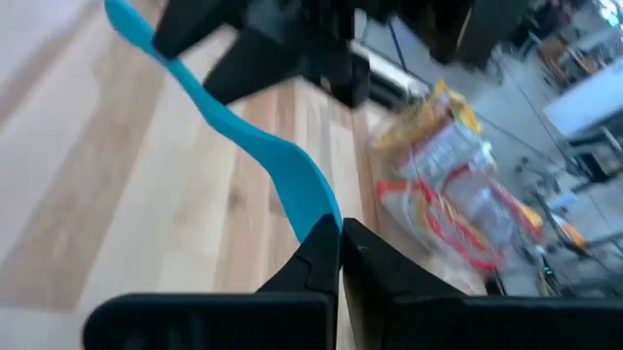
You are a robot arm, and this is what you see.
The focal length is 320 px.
the spot at (478, 290) camera depth - 458 mm
camera depth of the spot at (44, 63) - 282 mm
distance the spot at (45, 198) to the spot at (301, 20) - 222 mm
front-most of the spot at (461, 253), the spot at (506, 329) - The spot at (506, 329)
shallower of the spot at (301, 20) and the spot at (540, 185) - The spot at (301, 20)
lens-to-spot at (45, 198) distance - 228 mm
